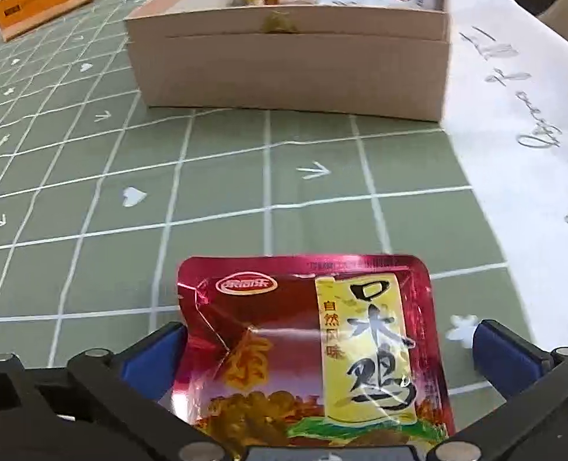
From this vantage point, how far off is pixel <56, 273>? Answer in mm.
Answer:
approximately 194 millimetres
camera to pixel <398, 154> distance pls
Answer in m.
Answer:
approximately 0.214 metres
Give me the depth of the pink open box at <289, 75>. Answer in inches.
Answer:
approximately 9.3 inches
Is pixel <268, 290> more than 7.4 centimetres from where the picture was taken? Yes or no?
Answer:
yes
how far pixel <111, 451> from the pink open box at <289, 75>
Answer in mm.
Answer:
approximately 218 millimetres
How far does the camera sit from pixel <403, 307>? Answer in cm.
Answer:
approximately 12.3 centimetres
